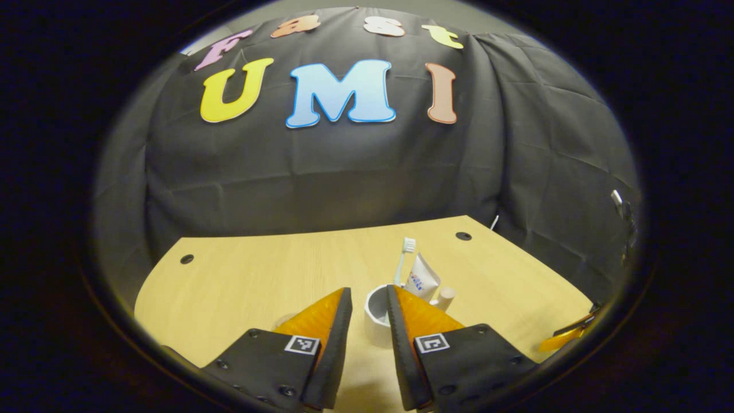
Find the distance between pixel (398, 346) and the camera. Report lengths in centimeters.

~6.1 centimeters

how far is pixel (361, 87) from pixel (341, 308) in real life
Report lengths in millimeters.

~718 millimeters

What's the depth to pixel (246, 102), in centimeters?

~45.3 centimeters

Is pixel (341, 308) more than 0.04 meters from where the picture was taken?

yes

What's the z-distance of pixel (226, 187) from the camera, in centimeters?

~53.6 centimeters

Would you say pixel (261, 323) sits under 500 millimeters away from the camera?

yes

